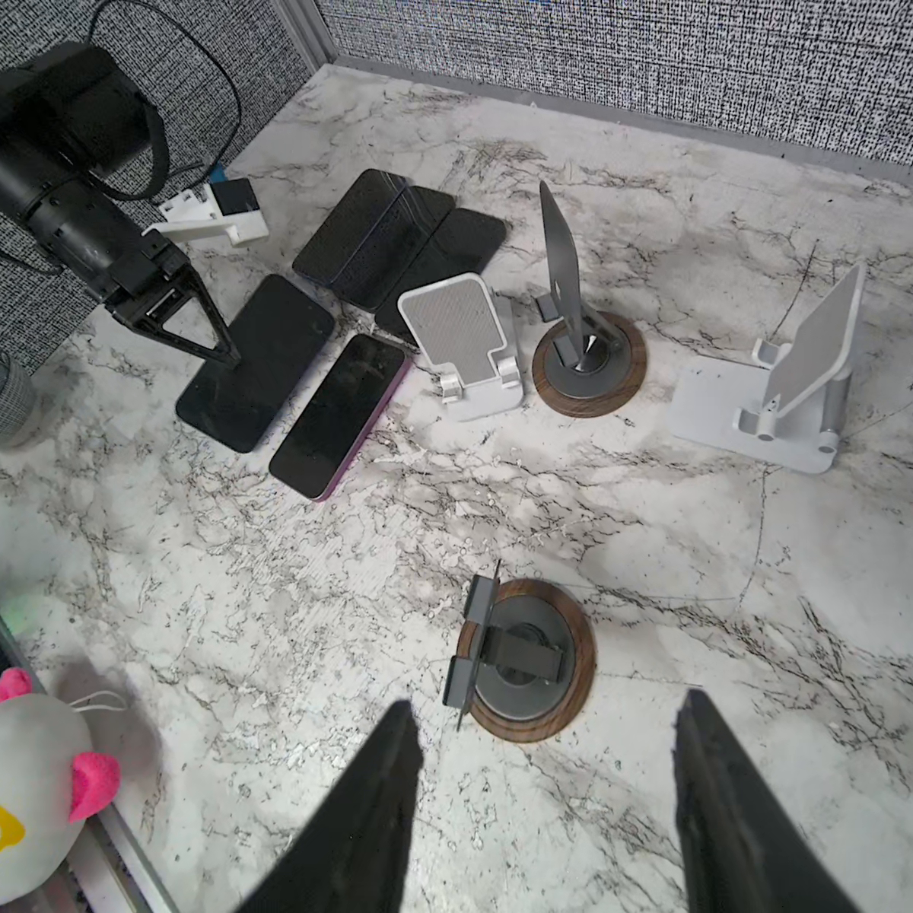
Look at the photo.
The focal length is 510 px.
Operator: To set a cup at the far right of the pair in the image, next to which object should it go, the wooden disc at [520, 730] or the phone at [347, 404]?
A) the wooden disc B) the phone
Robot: A
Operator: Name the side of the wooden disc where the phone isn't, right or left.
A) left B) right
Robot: B
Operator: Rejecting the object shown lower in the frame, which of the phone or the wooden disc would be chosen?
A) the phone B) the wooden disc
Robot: A
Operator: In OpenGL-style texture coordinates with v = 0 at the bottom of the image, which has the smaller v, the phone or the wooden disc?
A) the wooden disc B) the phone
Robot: A
